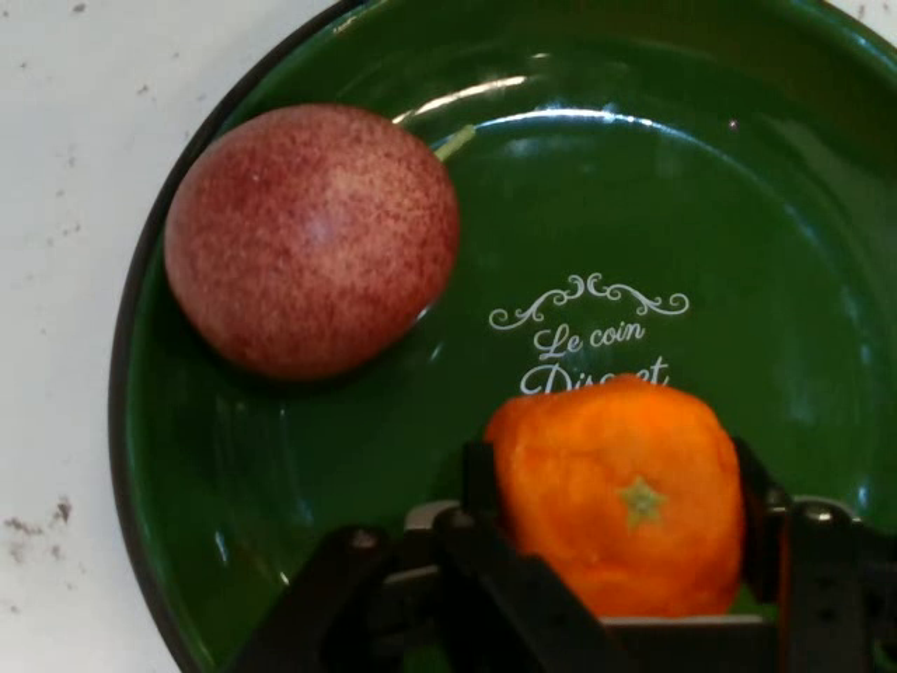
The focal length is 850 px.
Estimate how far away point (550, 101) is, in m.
0.240
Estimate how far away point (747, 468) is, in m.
0.165
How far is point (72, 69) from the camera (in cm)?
24.2
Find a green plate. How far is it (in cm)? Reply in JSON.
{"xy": [786, 212], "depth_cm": 23.6}
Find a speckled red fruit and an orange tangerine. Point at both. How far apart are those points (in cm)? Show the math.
Speckled red fruit: pixel (313, 237), depth ≈ 17.2 cm
Orange tangerine: pixel (618, 492), depth ≈ 15.7 cm
Difference across the image ≈ 7.7 cm
Depth difference = 17.2 - 15.7 = 1.5 cm
Straight-line distance = √(difference across the image² + depth difference²) = √(7.7² + 1.5²) = 7.8 cm
